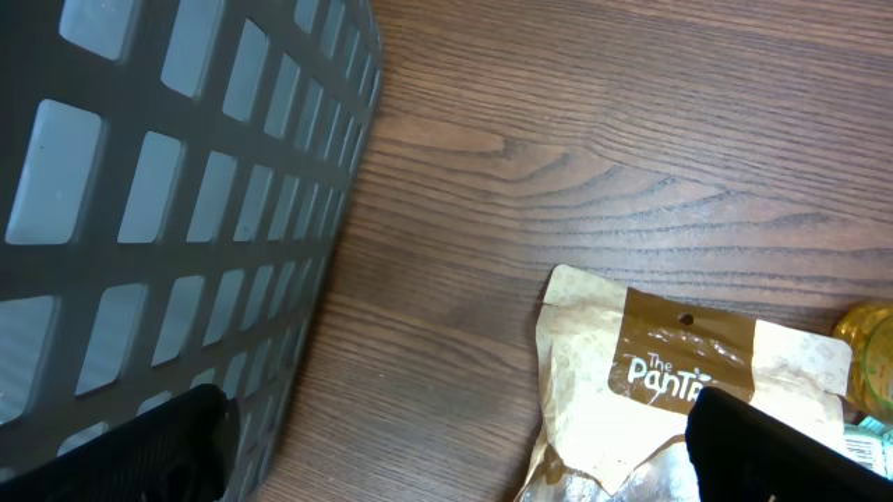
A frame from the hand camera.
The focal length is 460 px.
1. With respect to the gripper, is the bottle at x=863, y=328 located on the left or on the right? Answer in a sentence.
To line up with the bottle at x=863, y=328, the gripper must shift right.
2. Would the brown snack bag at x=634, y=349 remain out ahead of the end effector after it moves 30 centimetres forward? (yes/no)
no
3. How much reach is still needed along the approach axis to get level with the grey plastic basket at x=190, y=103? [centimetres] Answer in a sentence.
Measured along the approach axis, the fingertips are short of the grey plastic basket at x=190, y=103 by 5.9 centimetres.
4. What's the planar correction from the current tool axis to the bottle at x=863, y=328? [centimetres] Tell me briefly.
Move 21.3 centimetres to the right and 6.4 centimetres down.
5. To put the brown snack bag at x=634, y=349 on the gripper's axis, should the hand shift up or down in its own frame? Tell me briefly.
Move down.
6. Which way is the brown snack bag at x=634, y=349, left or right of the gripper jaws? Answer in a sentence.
In this image, the brown snack bag at x=634, y=349 sits on the gripper's right.
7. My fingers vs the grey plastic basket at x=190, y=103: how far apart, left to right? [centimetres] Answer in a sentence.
The lateral move that lines the hand up with the grey plastic basket at x=190, y=103 is 7.1 centimetres to the left.
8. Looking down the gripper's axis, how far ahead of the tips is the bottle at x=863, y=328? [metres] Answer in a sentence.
The axial distance from the jaws to the bottle at x=863, y=328 is 0.119 metres.
